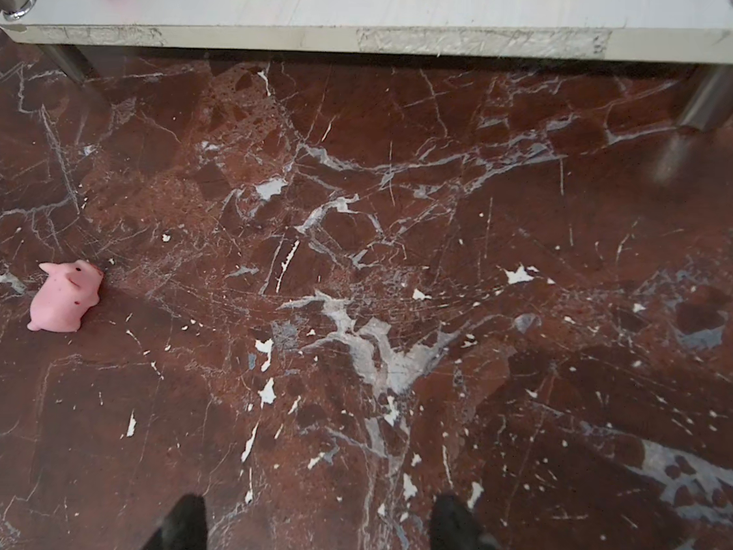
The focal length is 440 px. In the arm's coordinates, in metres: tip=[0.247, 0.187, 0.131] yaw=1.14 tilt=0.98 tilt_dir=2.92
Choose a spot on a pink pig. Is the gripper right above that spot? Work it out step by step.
Pink pig: pixel (65, 297)
Going straight down, the gripper lands at: (388, 511)
Error right in the picture ≈ -0.185 m
Error up in the picture ≈ 0.111 m
Picture right, in the arm's axes = (cos(yaw), sin(yaw)) = (cos(1.14), sin(1.14)) = (0.418, 0.909)
Picture up, in the arm's axes = (-sin(yaw), cos(yaw)) = (-0.909, 0.418)
Move = error right × picture right + error up × picture up = -0.185 × (0.418, 0.909) + 0.111 × (-0.909, 0.418) = (-0.178, -0.122) m
New position = tip + move = (0.247, 0.187) + (-0.178, -0.122) = (0.069, 0.065) m
Length of the move = √((-0.178)² + (-0.122)²) = 0.216 m
Lined up (within 0.02 m)? 0.216 ≥ 0.02, so no
